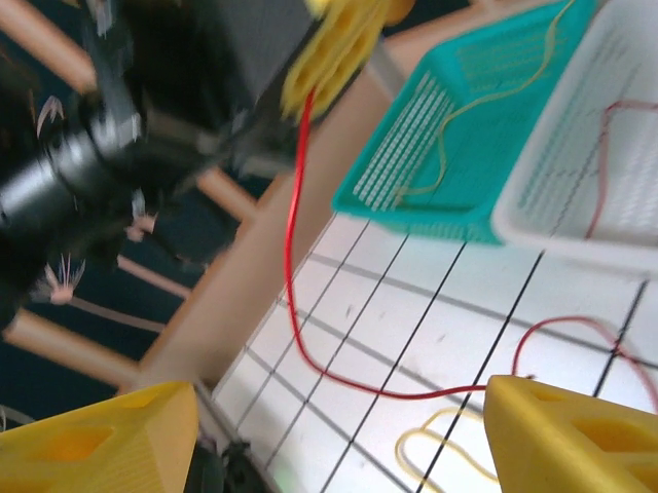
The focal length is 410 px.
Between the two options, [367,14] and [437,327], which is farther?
[437,327]

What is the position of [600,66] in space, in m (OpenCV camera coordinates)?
(0.298, -0.202, 0.440)

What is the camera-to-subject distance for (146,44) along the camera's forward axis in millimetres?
133

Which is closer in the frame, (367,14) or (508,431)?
(508,431)

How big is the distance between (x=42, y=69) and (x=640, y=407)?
77.3cm

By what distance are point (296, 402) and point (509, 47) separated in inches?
23.33

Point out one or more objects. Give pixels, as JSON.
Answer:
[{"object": "red cable", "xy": [289, 257]}]

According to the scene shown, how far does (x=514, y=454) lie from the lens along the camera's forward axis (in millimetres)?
79

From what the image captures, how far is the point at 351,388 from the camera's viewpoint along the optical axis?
1.678ft

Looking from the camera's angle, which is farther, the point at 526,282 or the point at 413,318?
the point at 413,318

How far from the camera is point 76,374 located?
0.64 m

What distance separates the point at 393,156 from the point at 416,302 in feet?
0.80

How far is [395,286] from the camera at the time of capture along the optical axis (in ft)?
1.85

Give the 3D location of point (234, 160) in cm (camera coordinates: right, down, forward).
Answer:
(-4.0, -3.8, 17.2)

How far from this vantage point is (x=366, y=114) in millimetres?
864

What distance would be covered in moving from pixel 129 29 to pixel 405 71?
0.82 metres

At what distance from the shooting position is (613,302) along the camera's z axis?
37.0 cm

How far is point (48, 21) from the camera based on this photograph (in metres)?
0.55
